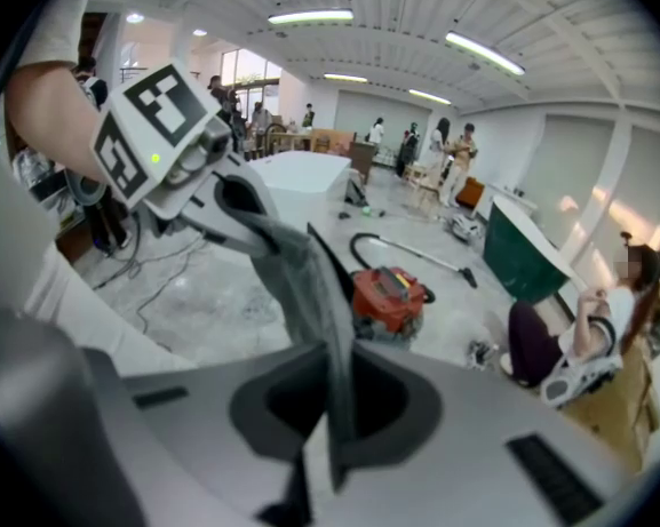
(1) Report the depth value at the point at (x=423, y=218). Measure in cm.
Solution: The point at (x=423, y=218) lies at roughly 221.9 cm from the camera.
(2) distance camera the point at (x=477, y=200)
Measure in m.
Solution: In camera coordinates, the point at (x=477, y=200) has a depth of 3.128 m.
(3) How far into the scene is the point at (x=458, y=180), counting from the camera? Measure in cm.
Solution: The z-distance from the camera to the point at (x=458, y=180) is 273.1 cm.
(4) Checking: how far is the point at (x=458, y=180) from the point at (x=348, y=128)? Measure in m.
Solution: The Euclidean distance from the point at (x=458, y=180) to the point at (x=348, y=128) measures 4.394 m.
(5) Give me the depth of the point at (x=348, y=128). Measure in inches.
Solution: Relative to the camera, the point at (x=348, y=128) sits at a depth of 201.2 in.
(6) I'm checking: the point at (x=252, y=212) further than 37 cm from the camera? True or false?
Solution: false
